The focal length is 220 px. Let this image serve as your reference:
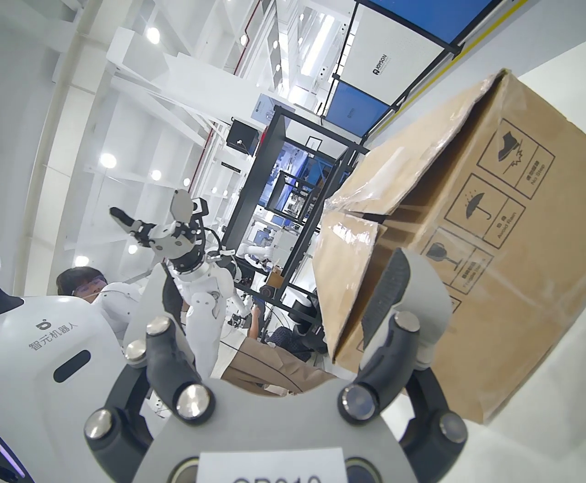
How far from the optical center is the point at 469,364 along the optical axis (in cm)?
17.3

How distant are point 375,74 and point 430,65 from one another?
75.4 centimetres

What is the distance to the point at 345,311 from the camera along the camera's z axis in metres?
0.175

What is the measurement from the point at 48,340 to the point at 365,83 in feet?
13.609

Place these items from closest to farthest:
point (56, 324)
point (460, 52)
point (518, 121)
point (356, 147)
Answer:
1. point (518, 121)
2. point (56, 324)
3. point (356, 147)
4. point (460, 52)

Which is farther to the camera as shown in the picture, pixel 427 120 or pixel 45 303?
pixel 45 303

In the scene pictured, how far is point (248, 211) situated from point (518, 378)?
3.619ft

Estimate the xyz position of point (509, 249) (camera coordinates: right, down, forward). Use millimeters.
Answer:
(156, 1, 148)

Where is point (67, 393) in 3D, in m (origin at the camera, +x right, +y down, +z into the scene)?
(-0.344, 0.228, 0.328)

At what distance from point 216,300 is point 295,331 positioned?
1.359m

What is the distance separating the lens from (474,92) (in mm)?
138

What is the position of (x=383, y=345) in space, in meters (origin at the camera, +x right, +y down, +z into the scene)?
(0.031, 0.032, 0.072)

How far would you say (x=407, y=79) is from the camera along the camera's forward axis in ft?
8.953

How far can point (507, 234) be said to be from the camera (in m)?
0.145

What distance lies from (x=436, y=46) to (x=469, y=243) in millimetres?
3224

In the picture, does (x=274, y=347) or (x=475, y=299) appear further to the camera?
(x=274, y=347)

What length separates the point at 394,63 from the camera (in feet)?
8.493

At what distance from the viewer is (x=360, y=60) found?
9.174ft

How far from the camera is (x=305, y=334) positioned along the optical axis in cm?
166.1

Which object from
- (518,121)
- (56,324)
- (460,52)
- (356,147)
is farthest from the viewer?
(460,52)

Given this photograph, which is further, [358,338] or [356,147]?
[356,147]

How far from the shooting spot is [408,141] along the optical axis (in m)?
0.210

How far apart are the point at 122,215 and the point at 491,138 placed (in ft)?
1.539
